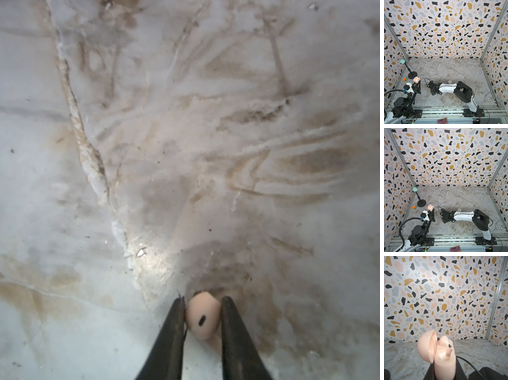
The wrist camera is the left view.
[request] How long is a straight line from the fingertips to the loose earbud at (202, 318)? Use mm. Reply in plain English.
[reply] The loose earbud at (202, 318) is 4 mm away.
